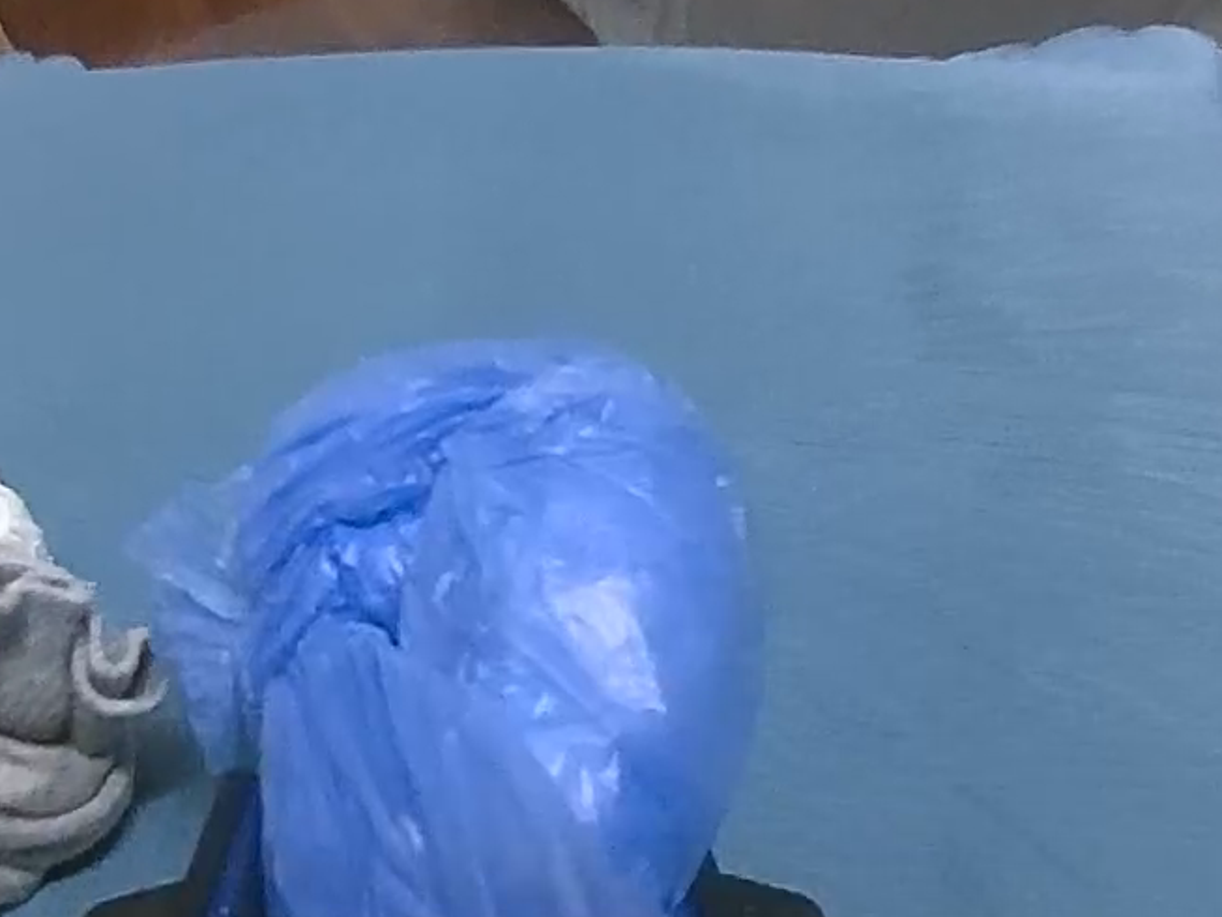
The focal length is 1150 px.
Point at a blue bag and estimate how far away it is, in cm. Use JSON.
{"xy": [472, 609], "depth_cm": 10.5}
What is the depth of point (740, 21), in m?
1.09
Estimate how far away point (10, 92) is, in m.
0.49
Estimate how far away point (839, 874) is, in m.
0.16
